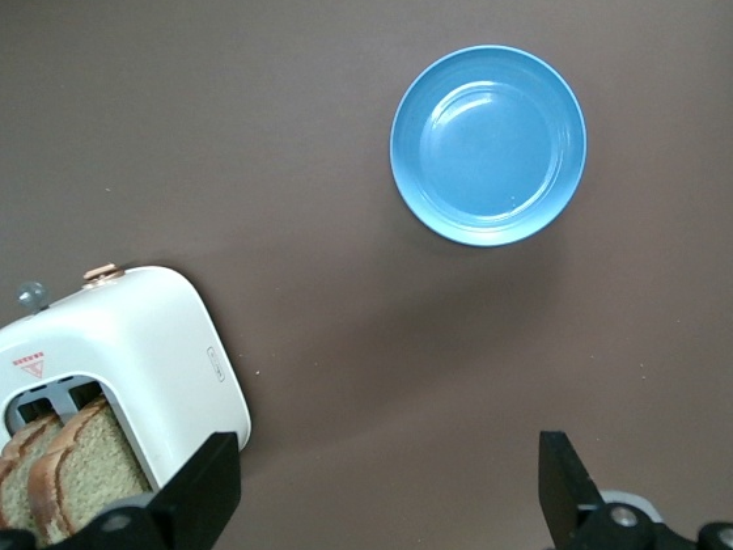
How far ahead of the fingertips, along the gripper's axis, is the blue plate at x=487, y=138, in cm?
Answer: 37.4 centimeters
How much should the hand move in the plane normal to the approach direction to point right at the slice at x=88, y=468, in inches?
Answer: left: 9.3 inches, down: 4.6 inches
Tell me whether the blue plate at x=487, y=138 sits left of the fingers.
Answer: nope
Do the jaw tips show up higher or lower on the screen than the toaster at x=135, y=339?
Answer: lower
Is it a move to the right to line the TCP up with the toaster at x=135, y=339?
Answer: nope
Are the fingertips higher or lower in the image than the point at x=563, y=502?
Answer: higher
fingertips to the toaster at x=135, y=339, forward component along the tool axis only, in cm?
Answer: 24.1 centimeters
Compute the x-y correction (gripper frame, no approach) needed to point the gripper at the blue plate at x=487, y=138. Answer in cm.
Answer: right: 7.6 centimeters, up: 14.3 centimeters
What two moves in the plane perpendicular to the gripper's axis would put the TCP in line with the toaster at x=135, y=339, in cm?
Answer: left: 22.4 centimeters, down: 3.4 centimeters
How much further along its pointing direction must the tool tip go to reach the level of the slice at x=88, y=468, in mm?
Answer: 193 millimeters
